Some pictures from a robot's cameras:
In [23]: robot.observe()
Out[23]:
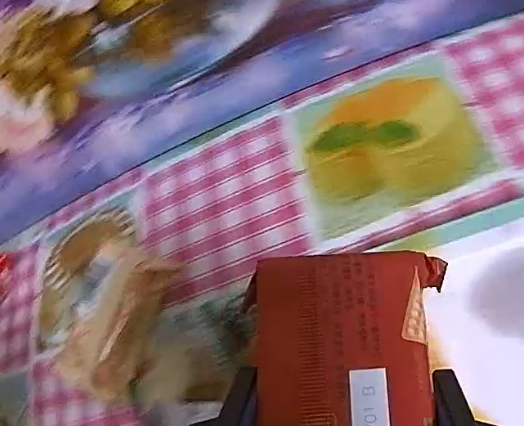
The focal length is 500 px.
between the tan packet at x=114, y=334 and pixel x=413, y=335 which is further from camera The tan packet at x=114, y=334 is the more distant one.
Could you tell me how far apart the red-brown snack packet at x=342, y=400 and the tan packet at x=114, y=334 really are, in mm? About 220mm apart.
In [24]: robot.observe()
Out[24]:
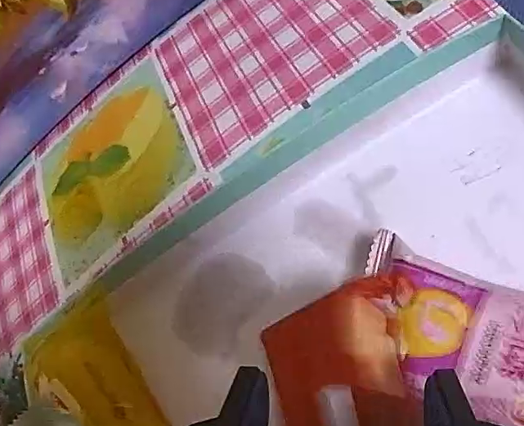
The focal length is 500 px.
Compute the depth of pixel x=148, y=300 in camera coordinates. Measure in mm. Somewhere near 249mm.
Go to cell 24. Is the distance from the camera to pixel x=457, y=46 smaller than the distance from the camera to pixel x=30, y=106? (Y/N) Y
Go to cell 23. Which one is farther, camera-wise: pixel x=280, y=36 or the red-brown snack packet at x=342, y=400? I think pixel x=280, y=36.
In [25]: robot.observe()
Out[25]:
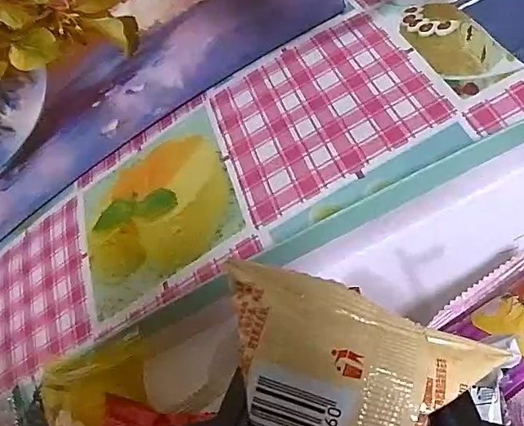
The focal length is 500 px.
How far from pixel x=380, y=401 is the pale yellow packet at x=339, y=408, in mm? It comes to 8mm.
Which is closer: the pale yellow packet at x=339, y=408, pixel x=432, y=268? The pale yellow packet at x=339, y=408 is closer.
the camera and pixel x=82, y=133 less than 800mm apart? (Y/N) Y
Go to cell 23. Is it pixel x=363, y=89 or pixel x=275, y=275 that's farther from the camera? That's pixel x=363, y=89.
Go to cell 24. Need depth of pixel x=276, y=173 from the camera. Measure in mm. I'd estimate 220mm.
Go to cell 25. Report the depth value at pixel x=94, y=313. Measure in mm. 297mm.
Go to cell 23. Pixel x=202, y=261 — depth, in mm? It's 324mm away.
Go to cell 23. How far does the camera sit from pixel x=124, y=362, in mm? 296mm from the camera.
